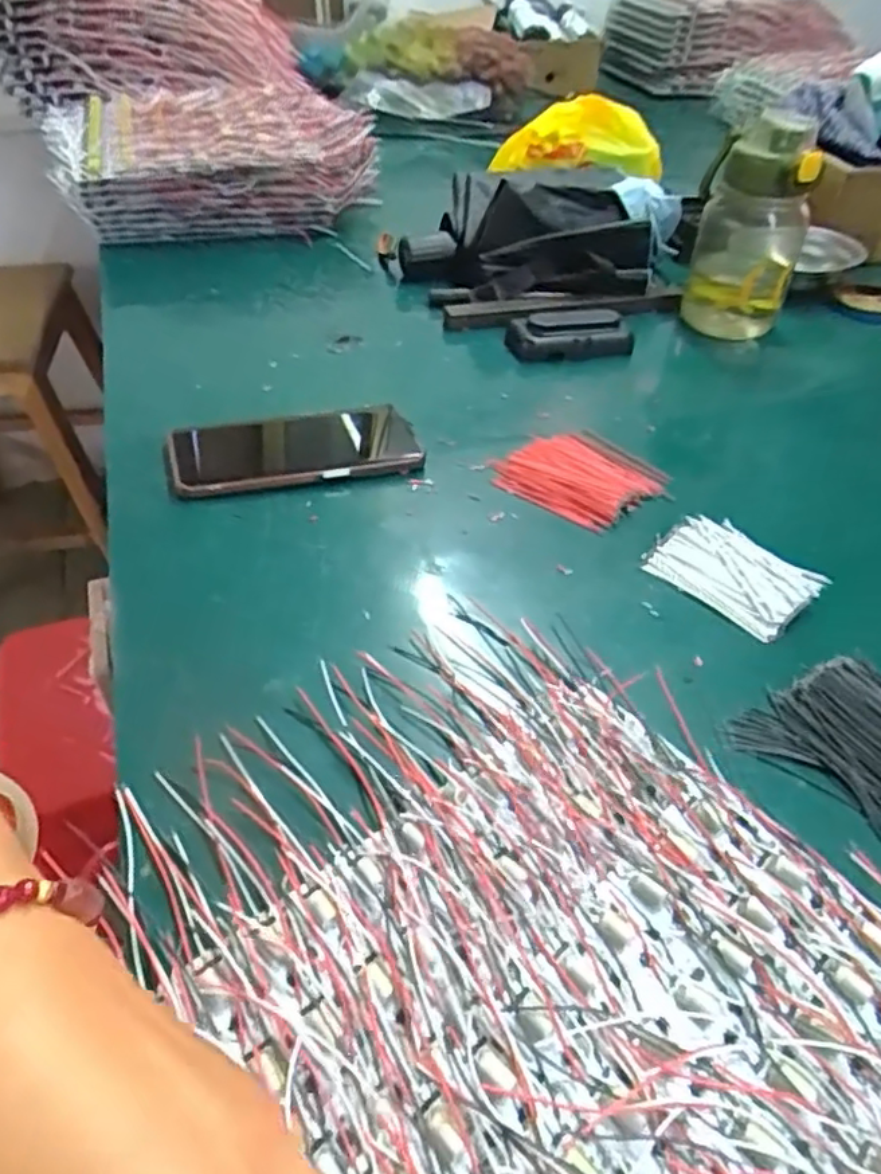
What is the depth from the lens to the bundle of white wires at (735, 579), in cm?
45.1
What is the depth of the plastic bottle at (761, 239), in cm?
67.6
